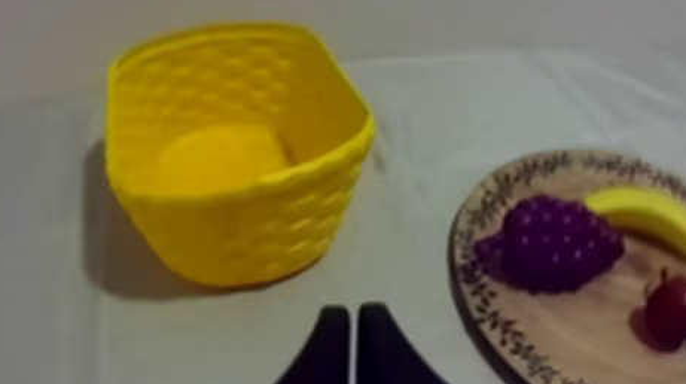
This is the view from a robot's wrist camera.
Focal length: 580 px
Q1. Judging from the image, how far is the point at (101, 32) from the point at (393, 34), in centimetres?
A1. 35.7

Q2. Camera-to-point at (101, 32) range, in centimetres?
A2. 61.3

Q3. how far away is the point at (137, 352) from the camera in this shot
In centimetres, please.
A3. 38.9

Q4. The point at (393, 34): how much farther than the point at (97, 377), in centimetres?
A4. 33.5

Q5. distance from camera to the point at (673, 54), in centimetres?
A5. 80.0

